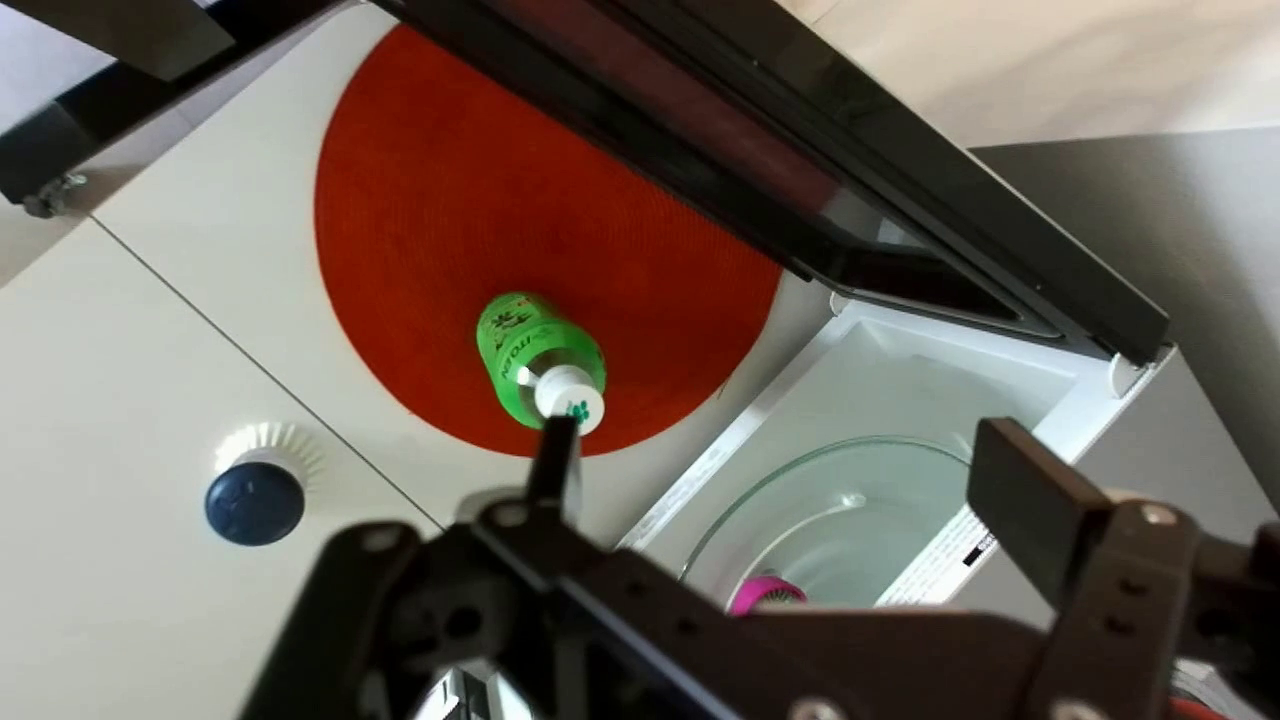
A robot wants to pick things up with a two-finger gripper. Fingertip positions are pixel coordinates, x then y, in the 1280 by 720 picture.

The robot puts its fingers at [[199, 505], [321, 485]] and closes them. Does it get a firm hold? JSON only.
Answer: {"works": true}

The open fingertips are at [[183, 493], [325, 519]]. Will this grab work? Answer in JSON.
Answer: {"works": true}

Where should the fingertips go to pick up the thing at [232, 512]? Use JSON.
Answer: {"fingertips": [[200, 470], [319, 511]]}

